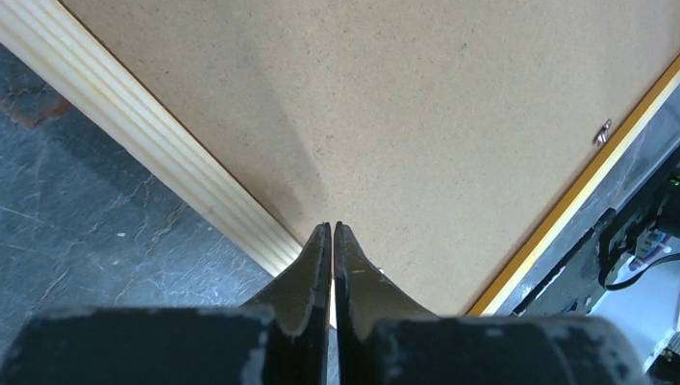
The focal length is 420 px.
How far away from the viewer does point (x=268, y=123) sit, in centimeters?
14.4
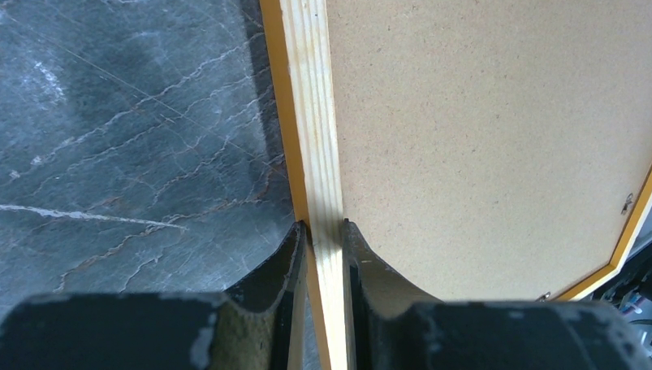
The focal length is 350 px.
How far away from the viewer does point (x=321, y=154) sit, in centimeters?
13.1
